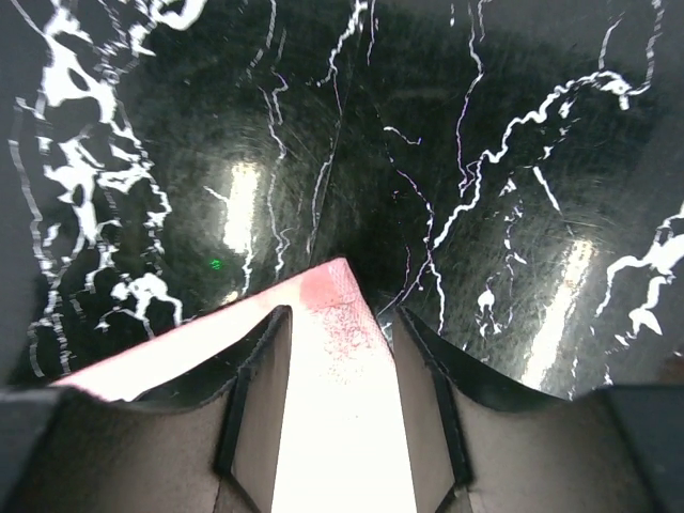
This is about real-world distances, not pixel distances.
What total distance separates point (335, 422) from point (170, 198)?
0.112m

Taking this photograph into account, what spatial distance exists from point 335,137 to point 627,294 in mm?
119

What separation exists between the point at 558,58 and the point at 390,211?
0.071 meters

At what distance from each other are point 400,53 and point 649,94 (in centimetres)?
7.9

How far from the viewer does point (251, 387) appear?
0.284 feet

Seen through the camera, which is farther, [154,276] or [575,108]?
[154,276]

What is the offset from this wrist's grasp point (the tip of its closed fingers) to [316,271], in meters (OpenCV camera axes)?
(-0.009, -0.015, 0.011)

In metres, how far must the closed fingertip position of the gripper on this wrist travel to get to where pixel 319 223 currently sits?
0.035

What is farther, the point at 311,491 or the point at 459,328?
the point at 311,491

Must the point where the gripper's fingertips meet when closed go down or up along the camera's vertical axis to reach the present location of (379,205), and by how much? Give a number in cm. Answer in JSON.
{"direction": "up", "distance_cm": 3.9}

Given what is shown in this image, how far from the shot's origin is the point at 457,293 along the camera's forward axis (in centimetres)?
15.7

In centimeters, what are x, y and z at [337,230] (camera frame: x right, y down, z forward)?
(-0.3, -1.1, 15.5)

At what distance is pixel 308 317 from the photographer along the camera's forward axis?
16.5 centimetres

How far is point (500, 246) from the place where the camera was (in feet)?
0.491

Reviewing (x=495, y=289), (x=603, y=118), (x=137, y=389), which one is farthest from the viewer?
(x=137, y=389)

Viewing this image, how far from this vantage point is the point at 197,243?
164mm

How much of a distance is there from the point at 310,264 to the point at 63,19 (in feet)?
0.399

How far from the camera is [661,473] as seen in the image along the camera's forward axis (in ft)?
0.098

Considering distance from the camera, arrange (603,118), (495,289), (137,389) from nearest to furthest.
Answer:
1. (603,118)
2. (495,289)
3. (137,389)

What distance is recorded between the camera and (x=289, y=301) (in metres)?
0.165

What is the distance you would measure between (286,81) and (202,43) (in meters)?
0.032

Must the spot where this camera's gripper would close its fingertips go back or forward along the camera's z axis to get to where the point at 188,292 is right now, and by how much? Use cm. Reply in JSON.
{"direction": "forward", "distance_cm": 2.2}

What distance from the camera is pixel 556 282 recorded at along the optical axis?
151 millimetres

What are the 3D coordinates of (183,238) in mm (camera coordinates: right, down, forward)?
(-64, -9, 164)

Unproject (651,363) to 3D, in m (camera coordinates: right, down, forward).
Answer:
(0.115, 0.039, 0.156)

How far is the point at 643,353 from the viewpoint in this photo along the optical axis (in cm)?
15.5

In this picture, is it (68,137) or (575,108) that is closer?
(575,108)
